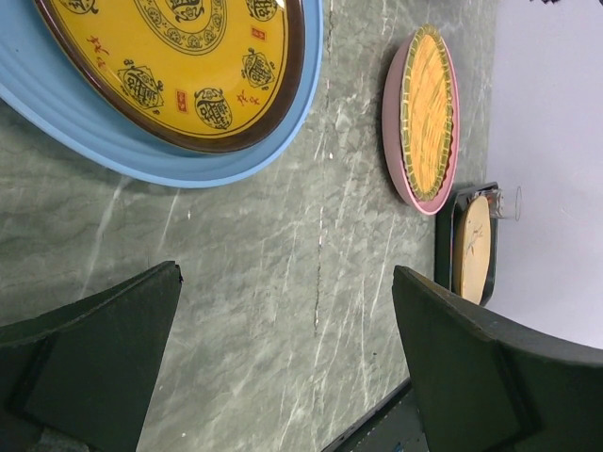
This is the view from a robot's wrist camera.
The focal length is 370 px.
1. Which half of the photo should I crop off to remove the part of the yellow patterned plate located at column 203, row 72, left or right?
left
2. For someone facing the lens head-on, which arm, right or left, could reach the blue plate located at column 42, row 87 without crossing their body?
right
